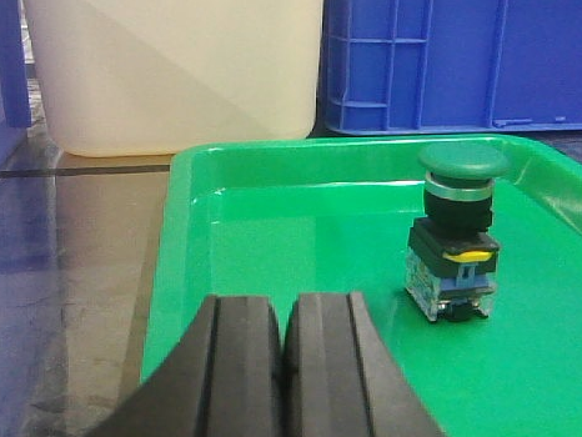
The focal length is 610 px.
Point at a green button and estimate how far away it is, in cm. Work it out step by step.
Position in the image: (463, 160)
Edges: (418, 156), (508, 164)
Size in pixels = sqrt((508 - 418)**2 + (164 - 156)**2) = 90 px
Actual size ~ 3.6 cm
Distance = focal length * actual size / size in pixels = 610 * 3.6 / 90 = 24.4 cm
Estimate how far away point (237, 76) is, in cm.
47.6
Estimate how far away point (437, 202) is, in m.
0.261
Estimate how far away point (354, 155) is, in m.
0.435
